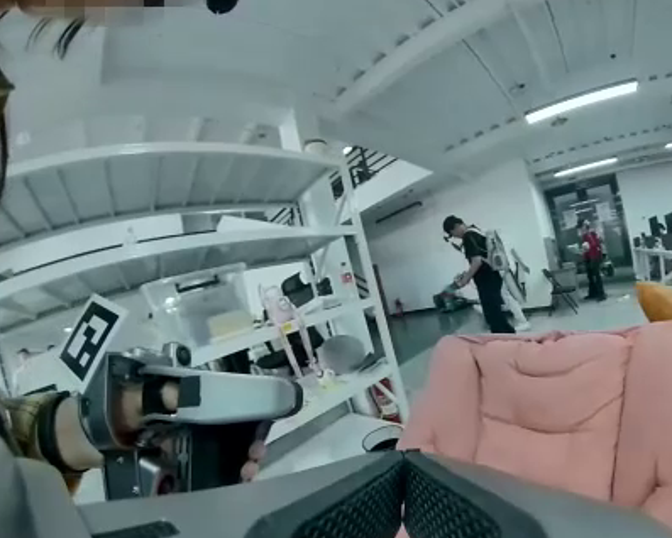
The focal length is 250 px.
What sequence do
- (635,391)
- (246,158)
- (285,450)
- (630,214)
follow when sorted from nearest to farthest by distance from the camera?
(635,391) < (246,158) < (285,450) < (630,214)

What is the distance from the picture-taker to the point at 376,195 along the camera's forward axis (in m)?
4.772

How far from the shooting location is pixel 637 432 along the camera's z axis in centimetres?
18.1

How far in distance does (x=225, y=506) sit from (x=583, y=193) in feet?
20.472

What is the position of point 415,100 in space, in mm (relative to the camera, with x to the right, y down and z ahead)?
(732, -1823, 2488)

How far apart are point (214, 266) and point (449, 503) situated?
1.506 meters

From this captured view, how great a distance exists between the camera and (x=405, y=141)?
10.209 feet

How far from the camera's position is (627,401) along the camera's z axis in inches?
9.32

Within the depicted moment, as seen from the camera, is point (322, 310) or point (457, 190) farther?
point (457, 190)

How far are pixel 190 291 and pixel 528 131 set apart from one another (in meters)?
4.073

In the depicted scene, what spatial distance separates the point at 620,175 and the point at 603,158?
31.70 inches

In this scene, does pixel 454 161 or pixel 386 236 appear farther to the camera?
pixel 386 236

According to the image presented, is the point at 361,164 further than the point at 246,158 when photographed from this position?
Yes

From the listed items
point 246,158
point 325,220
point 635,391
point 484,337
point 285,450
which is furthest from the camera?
point 325,220

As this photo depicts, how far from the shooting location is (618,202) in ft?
10.192

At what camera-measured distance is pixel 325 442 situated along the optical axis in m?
1.457

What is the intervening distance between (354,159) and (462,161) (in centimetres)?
230.7

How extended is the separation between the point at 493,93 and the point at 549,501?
3.462 meters

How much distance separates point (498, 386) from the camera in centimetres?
48.5

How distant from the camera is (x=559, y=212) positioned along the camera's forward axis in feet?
13.016

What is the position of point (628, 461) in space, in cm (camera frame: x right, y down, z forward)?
(48.9, 31.6, 17.0)

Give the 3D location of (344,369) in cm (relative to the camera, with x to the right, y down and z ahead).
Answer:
(3.2, 57.1, 140.3)

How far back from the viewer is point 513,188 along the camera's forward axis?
3779mm
